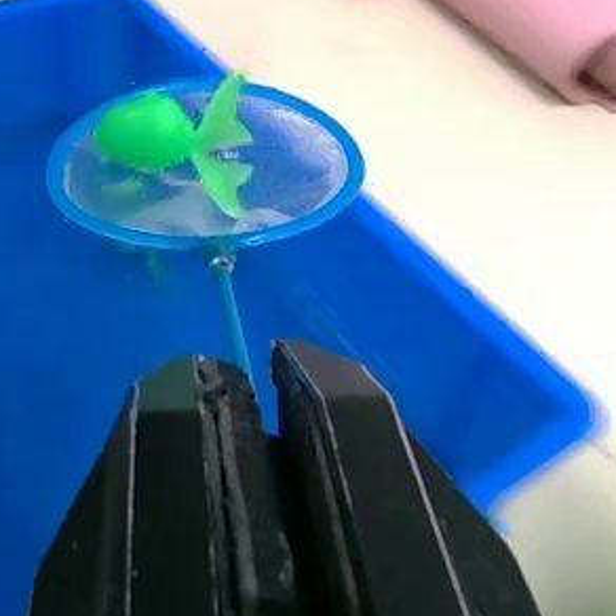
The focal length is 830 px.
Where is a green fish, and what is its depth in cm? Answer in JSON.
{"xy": [148, 136], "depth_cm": 20.4}
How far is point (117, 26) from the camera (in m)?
0.39
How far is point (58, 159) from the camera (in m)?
0.21
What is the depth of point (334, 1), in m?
0.56
